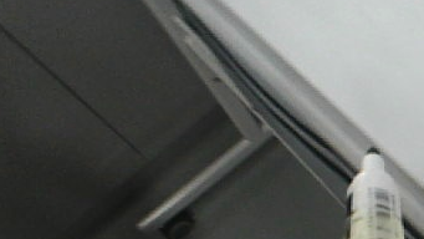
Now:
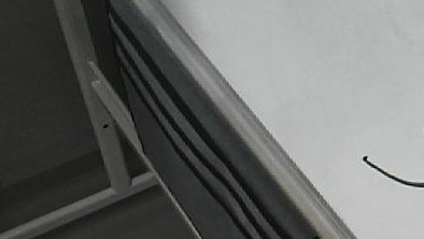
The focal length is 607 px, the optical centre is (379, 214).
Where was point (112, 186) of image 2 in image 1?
[245, 136]
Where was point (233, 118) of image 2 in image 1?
[301, 108]
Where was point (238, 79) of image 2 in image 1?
[293, 51]
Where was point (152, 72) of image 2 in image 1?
hidden
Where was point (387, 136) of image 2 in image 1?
out of view
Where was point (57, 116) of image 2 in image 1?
[171, 81]
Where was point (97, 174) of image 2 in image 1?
[229, 126]
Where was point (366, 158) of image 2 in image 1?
out of view
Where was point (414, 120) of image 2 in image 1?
out of view
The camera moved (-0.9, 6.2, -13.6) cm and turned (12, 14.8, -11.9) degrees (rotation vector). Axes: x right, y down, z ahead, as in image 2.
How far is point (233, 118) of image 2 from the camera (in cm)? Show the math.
Same point in image 1: (301, 108)
Lens distortion: small
Without the rotation = (301, 108) rotated by (-12, -14.8, 11.9) degrees = (148, 202)
Disparity in x = 148 - 233 = -85 px
Pixels from centre = 148 - 379 = -231 px
Depth = (focal length * move right - pixels from centre * move ahead) / disparity = (607 * (-0.9) - (-231) * (-13.6)) / (-85) = (-546.3 - 3141.6) / (-85) = -3687.9 / (-85) = 43.4 cm
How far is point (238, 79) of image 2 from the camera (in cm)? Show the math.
Same point in image 1: (293, 51)
Lens distortion: small
Without the rotation = (293, 51) rotated by (-12, -14.8, 11.9) degrees = (155, 144)
Disparity in x = 155 - 238 = -83 px
Pixels from centre = 155 - 379 = -224 px
Depth = (focal length * move right - pixels from centre * move ahead) / disparity = (607 * (-0.9) - (-224) * (-13.6)) / (-83) = (-546.3 - 3046.4) / (-83) = -3592.7 / (-83) = 43.3 cm
